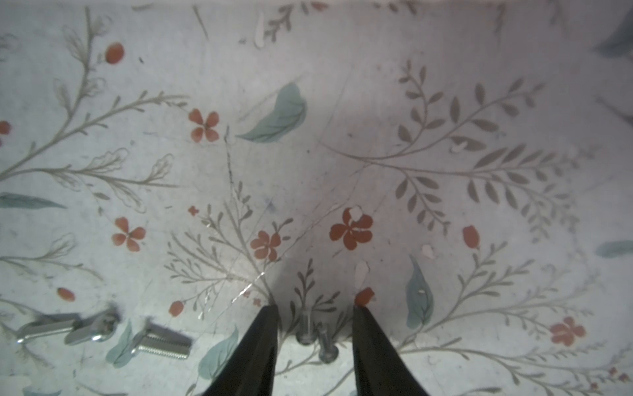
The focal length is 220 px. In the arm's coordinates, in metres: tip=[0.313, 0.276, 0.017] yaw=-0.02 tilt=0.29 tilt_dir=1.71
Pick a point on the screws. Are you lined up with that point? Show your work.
Screws: at (96, 329)
Going straight down, the gripper lands at: (315, 313)
Error right in the image ~ -0.094 m
Error up in the image ~ -0.005 m
Image right, in the arm's axes = (cos(yaw), sin(yaw)) = (cos(-0.02), sin(-0.02)) = (1.000, -0.020)
Image up, in the arm's axes = (-sin(yaw), cos(yaw)) = (0.020, 1.000)
Move = error right * image right + error up * image up = -0.094 * (1.000, -0.020) + (-0.005) * (0.020, 1.000) = (-0.094, -0.003) m
Goal = tip + move = (0.313, 0.276) + (-0.094, -0.003) = (0.219, 0.273) m
Length of the move = sqrt((-0.094)**2 + (-0.003)**2) = 0.094 m
Lined up (within 0.02 m)? 0.094 >= 0.02, so no
